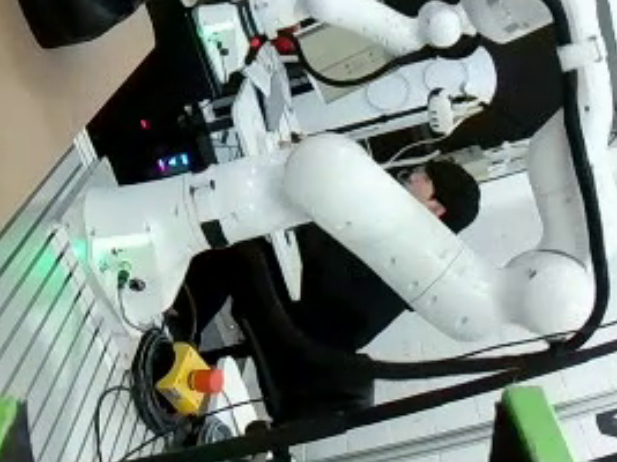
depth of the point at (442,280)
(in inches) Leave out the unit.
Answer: 38.6
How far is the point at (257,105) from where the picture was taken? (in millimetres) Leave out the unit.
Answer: 2422
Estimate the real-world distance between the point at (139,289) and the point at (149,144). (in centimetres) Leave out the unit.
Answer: 108.6
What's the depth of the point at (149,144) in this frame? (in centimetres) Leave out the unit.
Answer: 214.1
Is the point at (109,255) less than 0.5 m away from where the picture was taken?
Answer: No
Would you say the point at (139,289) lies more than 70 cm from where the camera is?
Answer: Yes
